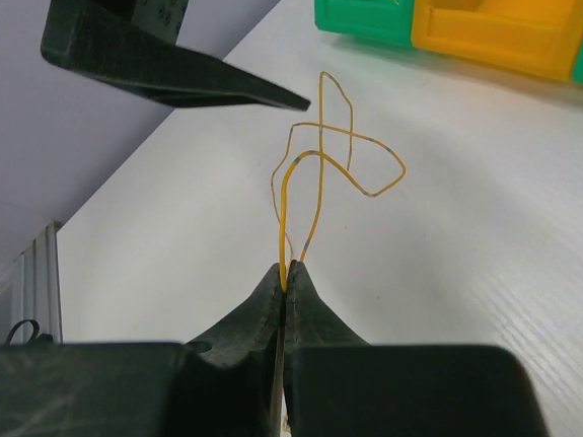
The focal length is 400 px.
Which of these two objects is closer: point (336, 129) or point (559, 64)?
point (559, 64)

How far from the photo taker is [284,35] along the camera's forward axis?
0.46 meters

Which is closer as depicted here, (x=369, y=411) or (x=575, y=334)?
(x=369, y=411)

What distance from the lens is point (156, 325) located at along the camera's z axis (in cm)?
37.6

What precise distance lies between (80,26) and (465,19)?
9.47 inches

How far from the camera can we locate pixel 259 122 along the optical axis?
0.42 m

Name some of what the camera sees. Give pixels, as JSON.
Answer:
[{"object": "thin yellow wire", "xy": [328, 145]}]

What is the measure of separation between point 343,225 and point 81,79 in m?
0.38

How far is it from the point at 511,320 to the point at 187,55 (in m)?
0.21

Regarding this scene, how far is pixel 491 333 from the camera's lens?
22.0cm

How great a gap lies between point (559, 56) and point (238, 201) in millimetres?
271

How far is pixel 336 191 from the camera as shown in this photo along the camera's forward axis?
324 mm

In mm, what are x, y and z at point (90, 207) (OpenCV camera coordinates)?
(-268, -15, 541)

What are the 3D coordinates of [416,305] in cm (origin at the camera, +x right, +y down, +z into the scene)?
(7.9, 5.5, 25.0)

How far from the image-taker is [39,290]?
0.51 meters

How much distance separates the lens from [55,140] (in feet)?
1.68

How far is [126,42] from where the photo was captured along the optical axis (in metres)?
0.14

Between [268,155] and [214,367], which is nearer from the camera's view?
[214,367]
